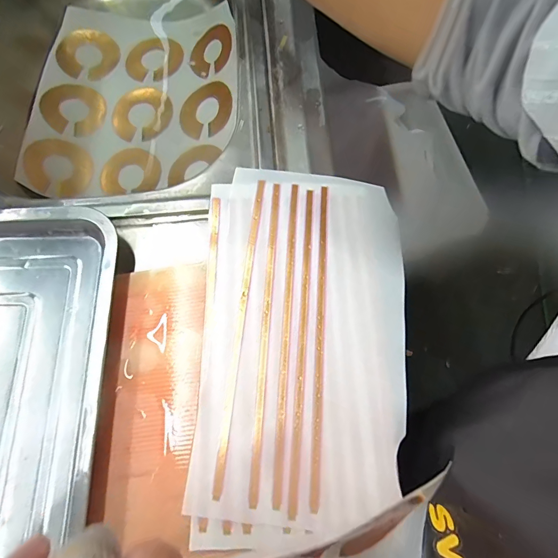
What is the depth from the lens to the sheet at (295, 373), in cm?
29.8
